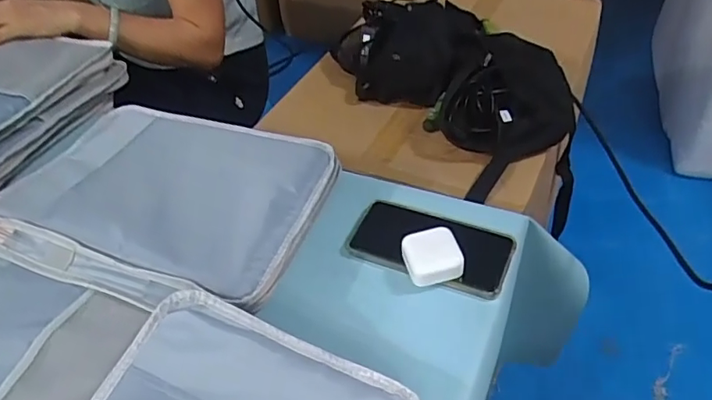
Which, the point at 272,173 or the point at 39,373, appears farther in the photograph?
the point at 272,173

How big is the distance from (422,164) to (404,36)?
232 millimetres

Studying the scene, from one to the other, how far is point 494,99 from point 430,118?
0.092 meters

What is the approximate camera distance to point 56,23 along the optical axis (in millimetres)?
833

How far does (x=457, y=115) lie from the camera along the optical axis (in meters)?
0.722

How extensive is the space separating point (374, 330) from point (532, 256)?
0.254 meters

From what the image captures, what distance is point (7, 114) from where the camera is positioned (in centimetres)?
67.5

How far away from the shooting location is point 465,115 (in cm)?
72.0

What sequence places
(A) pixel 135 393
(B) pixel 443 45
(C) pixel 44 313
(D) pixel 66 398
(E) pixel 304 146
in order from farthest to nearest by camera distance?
1. (B) pixel 443 45
2. (E) pixel 304 146
3. (C) pixel 44 313
4. (D) pixel 66 398
5. (A) pixel 135 393

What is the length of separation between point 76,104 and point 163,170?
262 millimetres

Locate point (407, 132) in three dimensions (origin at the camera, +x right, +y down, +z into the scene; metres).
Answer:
(0.074, -0.098, 0.784)

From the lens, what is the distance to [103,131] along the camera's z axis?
2.171ft

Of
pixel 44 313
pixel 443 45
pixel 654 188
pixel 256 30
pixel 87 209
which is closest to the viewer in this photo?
pixel 44 313

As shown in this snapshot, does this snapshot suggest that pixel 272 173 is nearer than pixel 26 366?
No

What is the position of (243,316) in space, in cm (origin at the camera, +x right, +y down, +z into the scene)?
(-9.2, 9.6, 44.5)

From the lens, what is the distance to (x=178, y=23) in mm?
895

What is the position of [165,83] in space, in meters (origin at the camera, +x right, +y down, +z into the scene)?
(-0.375, -0.230, 1.081)

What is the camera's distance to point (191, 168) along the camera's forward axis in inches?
23.43

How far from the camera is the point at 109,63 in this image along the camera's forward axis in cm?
80.7

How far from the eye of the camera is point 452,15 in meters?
0.939

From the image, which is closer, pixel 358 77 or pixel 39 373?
pixel 39 373

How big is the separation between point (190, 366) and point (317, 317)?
0.137 metres

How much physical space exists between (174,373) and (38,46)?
0.641 meters
